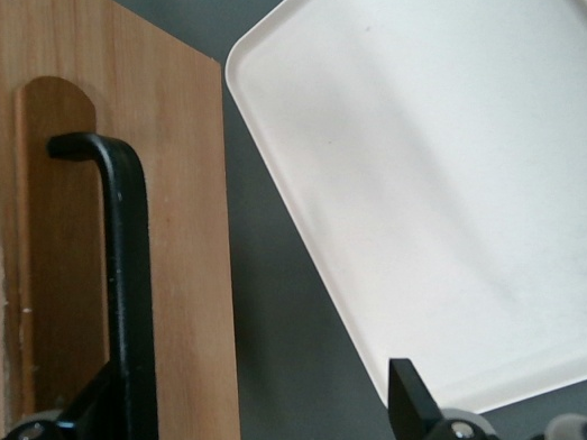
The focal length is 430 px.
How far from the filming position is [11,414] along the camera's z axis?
4.99 inches

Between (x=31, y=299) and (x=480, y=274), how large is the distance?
30.1 cm

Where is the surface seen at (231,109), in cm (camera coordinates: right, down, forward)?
(-6.2, -11.2, 43.4)

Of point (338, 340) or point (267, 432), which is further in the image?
point (267, 432)

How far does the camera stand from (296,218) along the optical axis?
400 millimetres

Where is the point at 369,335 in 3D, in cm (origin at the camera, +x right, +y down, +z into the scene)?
(6.5, 9.8, 37.1)

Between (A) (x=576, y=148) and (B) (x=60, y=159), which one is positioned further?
(A) (x=576, y=148)

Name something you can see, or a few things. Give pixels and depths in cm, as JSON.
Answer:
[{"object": "handle", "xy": [127, 285], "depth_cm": 13.0}]

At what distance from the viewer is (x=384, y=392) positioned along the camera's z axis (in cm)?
36.4

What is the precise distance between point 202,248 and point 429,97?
0.231 metres

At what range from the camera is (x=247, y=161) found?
16.85 inches

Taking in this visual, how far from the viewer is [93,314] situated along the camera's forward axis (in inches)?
6.12

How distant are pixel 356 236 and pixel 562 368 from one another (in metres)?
0.178

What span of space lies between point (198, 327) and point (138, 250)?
0.272ft

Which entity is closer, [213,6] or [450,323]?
[450,323]

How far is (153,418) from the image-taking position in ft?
0.423

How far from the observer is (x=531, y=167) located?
318 mm

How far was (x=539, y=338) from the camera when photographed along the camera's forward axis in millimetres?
316
